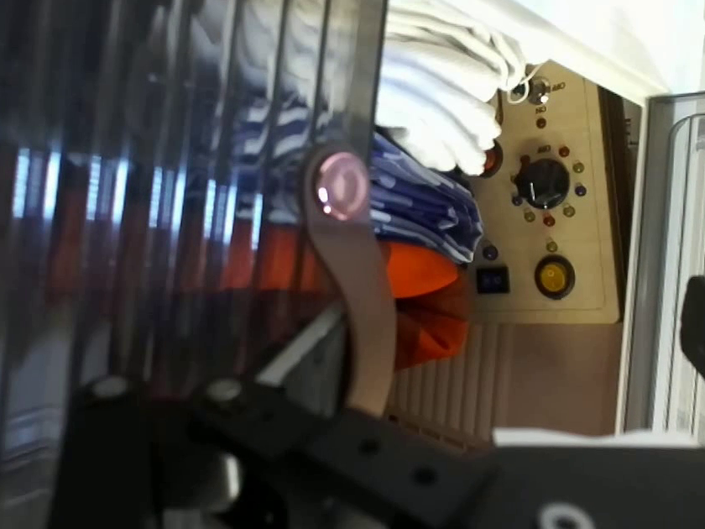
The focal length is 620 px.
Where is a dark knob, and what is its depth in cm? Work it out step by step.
Pixel: (541, 181)
Edges: (518, 191), (569, 176)
Size in pixels = sqrt((569 - 518)**2 + (191 - 176)**2) = 53 px
Real size ~ 2.8 cm
Depth = focal length * real size / size in pixels = 620 * 2.8 / 53 = 32.8 cm
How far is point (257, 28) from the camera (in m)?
0.140
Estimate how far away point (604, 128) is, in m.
0.318
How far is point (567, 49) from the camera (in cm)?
23.3
